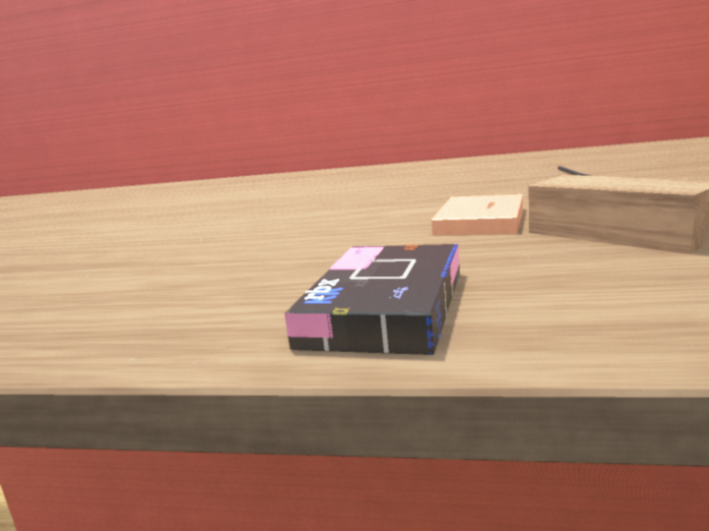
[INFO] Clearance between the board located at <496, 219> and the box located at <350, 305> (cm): 8.9
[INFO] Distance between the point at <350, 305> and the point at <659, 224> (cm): 19.9
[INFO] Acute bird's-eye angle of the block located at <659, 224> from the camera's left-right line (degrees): 51
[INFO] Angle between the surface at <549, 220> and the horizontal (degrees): 90
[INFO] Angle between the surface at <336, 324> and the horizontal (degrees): 90
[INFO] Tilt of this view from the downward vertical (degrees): 73
